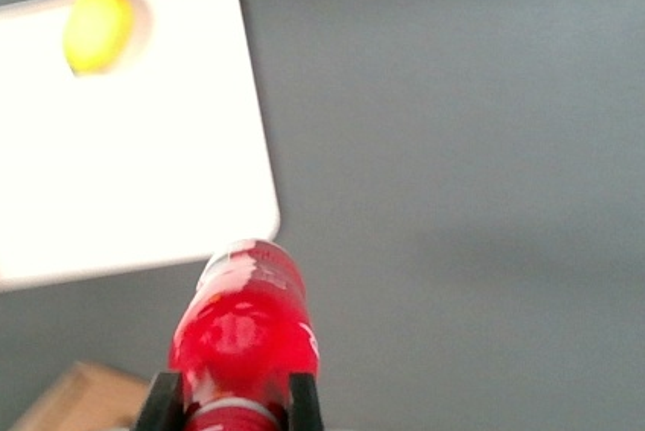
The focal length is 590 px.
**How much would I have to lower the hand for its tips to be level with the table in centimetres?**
Approximately 40.6 centimetres.

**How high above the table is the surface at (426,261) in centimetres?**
Approximately 0.0 centimetres.

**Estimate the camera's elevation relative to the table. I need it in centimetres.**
Approximately 54.7 centimetres.

